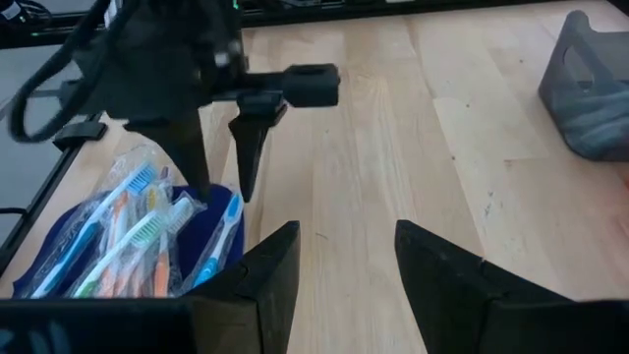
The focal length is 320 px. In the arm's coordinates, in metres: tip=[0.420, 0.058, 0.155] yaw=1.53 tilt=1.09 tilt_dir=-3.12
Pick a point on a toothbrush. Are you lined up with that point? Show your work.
Toothbrush: at (141, 177)
Where the gripper would land, going straight down: (356, 347)
Offset right in the image ≈ -0.170 m
Offset up in the image ≈ 0.117 m
Image right, in the arm's axes = (cos(yaw), sin(yaw)) = (cos(1.53), sin(1.53)) = (0.041, 0.999)
Image up, in the arm's axes = (-sin(yaw), cos(yaw)) = (-0.999, 0.041)
Move = offset right × image right + offset up × image up = -0.170 × (0.041, 0.999) + 0.117 × (-0.999, 0.041) = (-0.124, -0.165) m
New position = tip + move = (0.420, 0.058) + (-0.124, -0.165) = (0.296, -0.107) m
Distance to move = √((-0.124)² + (-0.165)²) = 0.206 m
Lined up (within 0.02 m)? 0.206 ≥ 0.02, so no
